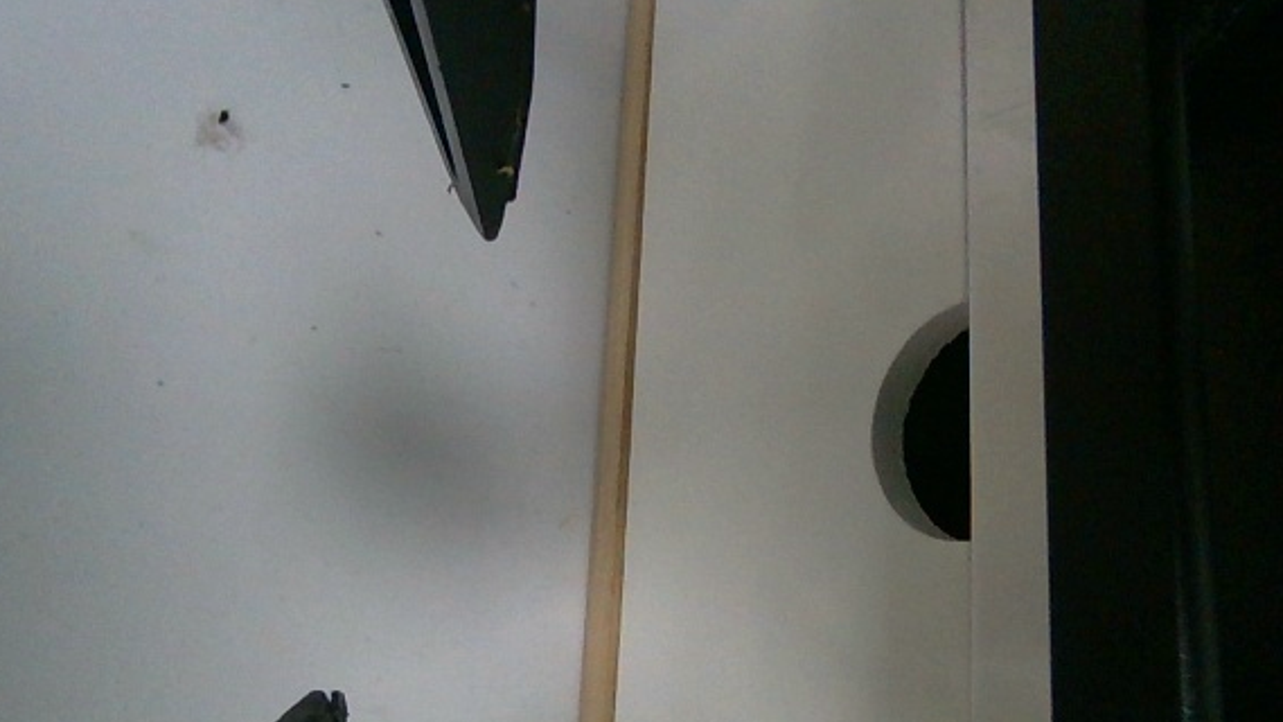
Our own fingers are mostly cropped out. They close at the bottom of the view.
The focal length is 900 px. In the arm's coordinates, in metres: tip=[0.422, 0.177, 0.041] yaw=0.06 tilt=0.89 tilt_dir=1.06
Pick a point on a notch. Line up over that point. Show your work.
Notch: pixel (932, 429)
Spot straight below the gripper: (322, 675)
Gap right in the picture ~ 0.068 m
Gap up in the picture ~ 0.044 m
Picture right, in the arm's axes = (cos(yaw), sin(yaw)) = (cos(0.06), sin(0.06)) = (0.998, 0.060)
Picture up, in the arm's axes = (-sin(yaw), cos(yaw)) = (-0.060, 0.998)
Move = gap right * picture right + gap up * picture up = 0.068 * (0.998, 0.060) + 0.044 * (-0.060, 0.998) = (0.065, 0.048) m
New position = tip + move = (0.422, 0.177) + (0.065, 0.048) = (0.487, 0.225) m
Distance to move = sqrt(0.065**2 + 0.048**2) = 0.081 m
Lined up already (within 0.02 m)? 0.081 >= 0.02, so no
